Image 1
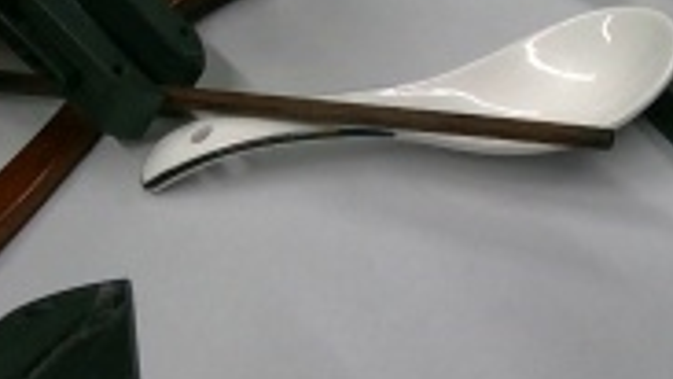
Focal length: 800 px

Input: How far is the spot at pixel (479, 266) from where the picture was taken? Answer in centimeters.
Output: Around 17.0 cm.
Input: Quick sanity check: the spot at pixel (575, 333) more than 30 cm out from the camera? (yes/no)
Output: No.
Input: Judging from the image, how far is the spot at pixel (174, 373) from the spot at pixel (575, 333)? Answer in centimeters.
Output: Around 8.3 cm.
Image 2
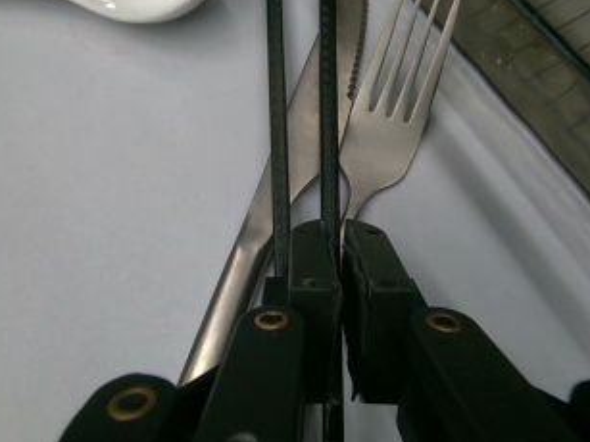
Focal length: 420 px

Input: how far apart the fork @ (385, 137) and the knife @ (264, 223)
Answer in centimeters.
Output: Around 4.7 cm.
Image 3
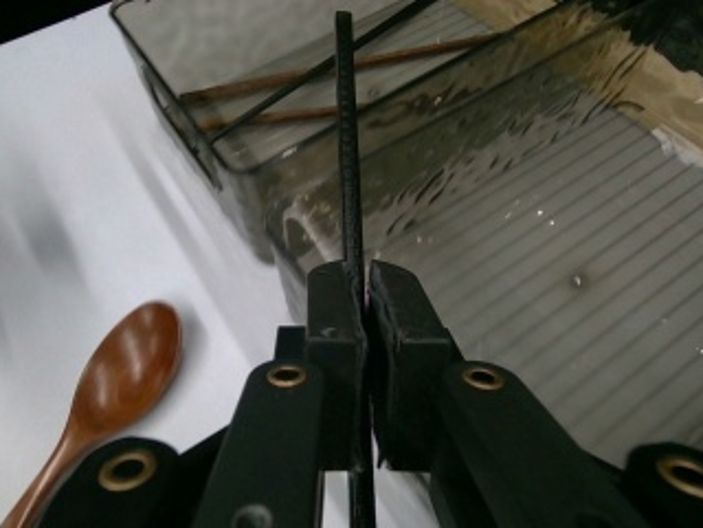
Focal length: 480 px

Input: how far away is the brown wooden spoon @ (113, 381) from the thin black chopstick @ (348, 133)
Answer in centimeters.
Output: Around 15.7 cm.
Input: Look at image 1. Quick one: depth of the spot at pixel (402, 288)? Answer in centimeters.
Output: Around 17.1 cm.
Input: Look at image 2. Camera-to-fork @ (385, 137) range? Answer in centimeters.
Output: Around 13.3 cm.
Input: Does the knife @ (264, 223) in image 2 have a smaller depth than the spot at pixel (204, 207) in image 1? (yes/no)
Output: Yes.
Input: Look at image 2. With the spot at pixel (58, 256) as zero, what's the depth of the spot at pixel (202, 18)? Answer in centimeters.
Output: Around 2.4 cm.
